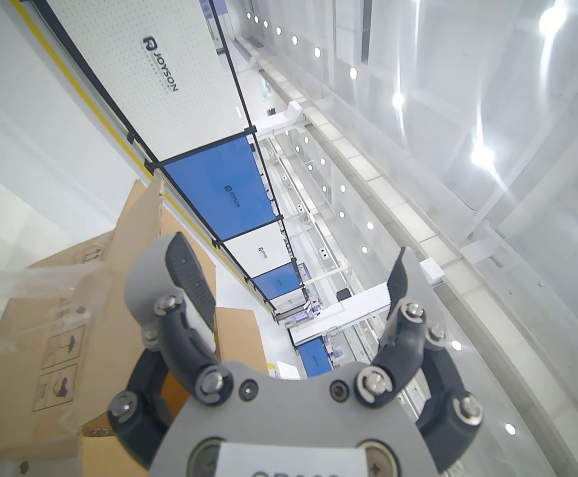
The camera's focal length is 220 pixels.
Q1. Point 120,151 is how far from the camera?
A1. It's about 1.82 m away.

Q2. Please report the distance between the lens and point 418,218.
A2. Roughly 5.50 m.

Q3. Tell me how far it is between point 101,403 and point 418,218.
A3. Just about 6.33 m.

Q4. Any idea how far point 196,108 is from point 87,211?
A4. Around 1.35 m.

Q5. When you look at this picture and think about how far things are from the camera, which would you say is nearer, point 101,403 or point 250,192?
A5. Point 101,403 is nearer.

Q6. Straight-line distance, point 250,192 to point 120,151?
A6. That's roughly 1.50 m.

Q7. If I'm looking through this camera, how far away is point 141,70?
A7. It's 1.65 m away.

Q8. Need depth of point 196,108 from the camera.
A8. That's 2.00 m.

